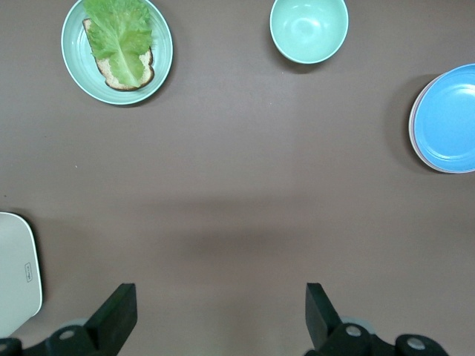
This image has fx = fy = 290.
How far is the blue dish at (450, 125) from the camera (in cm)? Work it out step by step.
Physical size ≈ 17.9 cm
Edge pixels: (441, 75), (441, 171)
Apparent size = 171 - 75 = 96 px
Distance from the camera = focal length * physical size / apparent size = 290 * 17.9 / 96 = 54.1 cm
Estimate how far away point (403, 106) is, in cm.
55.9
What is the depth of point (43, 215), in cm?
58.7
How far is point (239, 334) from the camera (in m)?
0.63
